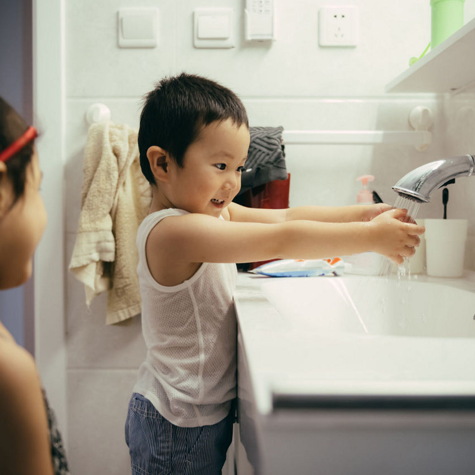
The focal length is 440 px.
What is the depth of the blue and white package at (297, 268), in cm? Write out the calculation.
Opposite edges: (252, 270), (344, 266)
True size across the line of sight ≈ 21.0 cm
Apparent size = sqrt((344 - 252)^2 + (270 - 266)^2) = 92 px
Distance = focal length * true size / apparent size = 440 * 21.0 / 92 = 100.4 cm
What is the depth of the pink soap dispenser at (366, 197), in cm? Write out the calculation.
Opposite edges: (367, 174), (366, 275)
True size across the line of sight ≈ 23.1 cm
Apparent size = sqrt((367 - 366)^2 + (275 - 174)^2) = 101 px
Distance = focal length * true size / apparent size = 440 * 23.1 / 101 = 100.6 cm
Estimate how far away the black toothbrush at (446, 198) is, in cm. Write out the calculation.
Opposite edges: (452, 178), (443, 219)
True size across the line of sight ≈ 10.2 cm
Apparent size = sqrt((452 - 443)^2 + (219 - 178)^2) = 42 px
Distance = focal length * true size / apparent size = 440 * 10.2 / 42 = 106.9 cm
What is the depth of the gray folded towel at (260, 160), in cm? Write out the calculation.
Opposite edges: (263, 126), (263, 185)
True size across the line of sight ≈ 14.1 cm
Apparent size = 185 - 126 = 59 px
Distance = focal length * true size / apparent size = 440 * 14.1 / 59 = 105.2 cm
